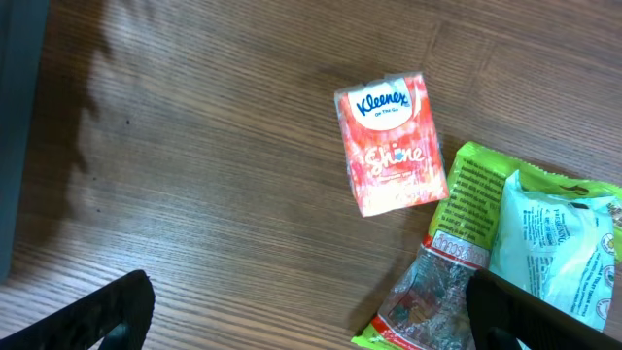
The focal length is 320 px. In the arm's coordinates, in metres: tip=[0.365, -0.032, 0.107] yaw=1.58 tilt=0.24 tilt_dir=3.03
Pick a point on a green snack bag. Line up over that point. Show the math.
Green snack bag: pixel (420, 321)
Spot straight below the gripper: (305, 186)
Gap right in the image ≈ 0.078 m
Gap up in the image ≈ -0.090 m
Image right, in the arm's axes = (cos(yaw), sin(yaw)) = (cos(1.58), sin(1.58)) = (-0.009, 1.000)
Image up, in the arm's axes = (-sin(yaw), cos(yaw)) = (-1.000, -0.009)
Move = gap right × image right + gap up × image up = 0.078 × (-0.009, 1.000) + (-0.090) × (-1.000, -0.009) = (0.089, 0.079) m
Goal = tip + move = (0.365, -0.032) + (0.089, 0.079) = (0.454, 0.047) m
Distance to move = √(0.089² + 0.079²) = 0.119 m
Lined up before moving (within 0.02 m)? 0.119 ≥ 0.02, so no
